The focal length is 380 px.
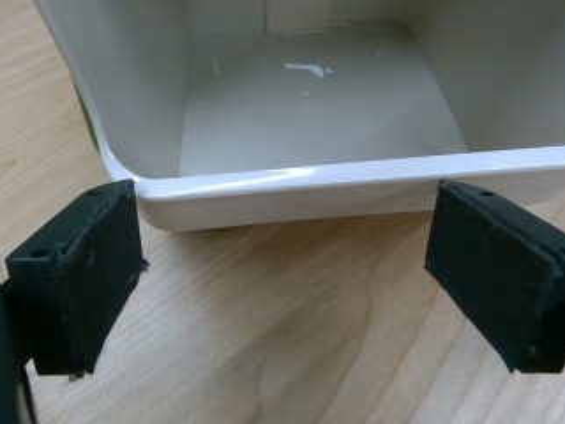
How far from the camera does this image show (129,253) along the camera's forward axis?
8.9cm

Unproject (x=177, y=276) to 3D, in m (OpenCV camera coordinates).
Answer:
(-0.042, 0.025, 0.149)

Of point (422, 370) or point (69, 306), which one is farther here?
point (422, 370)

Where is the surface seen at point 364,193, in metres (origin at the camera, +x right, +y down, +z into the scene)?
(0.022, -0.005, 0.105)

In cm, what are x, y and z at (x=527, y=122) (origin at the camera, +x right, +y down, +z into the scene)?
(8.8, -3.2, 14.3)

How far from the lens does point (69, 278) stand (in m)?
0.07

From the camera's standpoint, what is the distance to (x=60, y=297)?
0.07 m

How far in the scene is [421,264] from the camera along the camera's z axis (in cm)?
15.0

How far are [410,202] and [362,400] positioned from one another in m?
0.07

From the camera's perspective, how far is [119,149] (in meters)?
0.12

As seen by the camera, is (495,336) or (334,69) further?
(334,69)

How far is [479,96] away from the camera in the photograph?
0.17 meters

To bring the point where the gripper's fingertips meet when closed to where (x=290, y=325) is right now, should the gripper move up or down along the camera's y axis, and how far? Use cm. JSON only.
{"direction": "down", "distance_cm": 3.9}

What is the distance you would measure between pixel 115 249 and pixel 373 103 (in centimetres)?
14.8

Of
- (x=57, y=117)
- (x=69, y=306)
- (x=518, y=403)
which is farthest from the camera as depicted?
(x=57, y=117)

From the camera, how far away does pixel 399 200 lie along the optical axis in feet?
0.36

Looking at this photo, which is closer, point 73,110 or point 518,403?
point 518,403

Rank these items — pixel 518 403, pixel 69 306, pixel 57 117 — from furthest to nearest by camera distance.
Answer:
pixel 57 117
pixel 518 403
pixel 69 306

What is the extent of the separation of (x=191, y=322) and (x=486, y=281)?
3.88 inches

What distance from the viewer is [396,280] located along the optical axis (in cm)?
14.7

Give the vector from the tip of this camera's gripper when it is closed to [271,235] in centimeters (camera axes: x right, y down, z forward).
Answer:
(-0.8, 0.8, 4.6)

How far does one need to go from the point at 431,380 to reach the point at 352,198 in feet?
0.23

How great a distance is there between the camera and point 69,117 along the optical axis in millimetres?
199

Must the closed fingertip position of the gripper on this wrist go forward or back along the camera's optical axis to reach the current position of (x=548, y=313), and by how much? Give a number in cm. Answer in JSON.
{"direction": "back", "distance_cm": 4.2}

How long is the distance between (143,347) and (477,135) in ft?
0.53

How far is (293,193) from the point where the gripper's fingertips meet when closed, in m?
0.01
